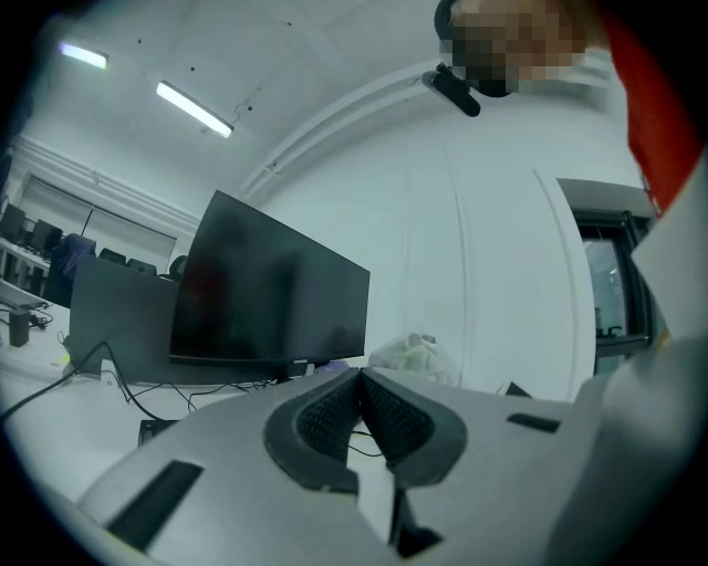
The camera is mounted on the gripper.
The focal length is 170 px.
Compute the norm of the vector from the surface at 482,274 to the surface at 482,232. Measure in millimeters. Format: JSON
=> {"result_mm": 222}
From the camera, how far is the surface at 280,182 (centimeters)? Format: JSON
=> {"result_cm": 245.1}
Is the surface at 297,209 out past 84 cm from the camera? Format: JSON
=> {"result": true}
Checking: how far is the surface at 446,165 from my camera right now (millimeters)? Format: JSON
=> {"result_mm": 889}
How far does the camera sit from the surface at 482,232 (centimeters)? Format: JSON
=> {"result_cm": 69.0}
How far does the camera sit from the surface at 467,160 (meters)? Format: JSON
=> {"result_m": 0.811}
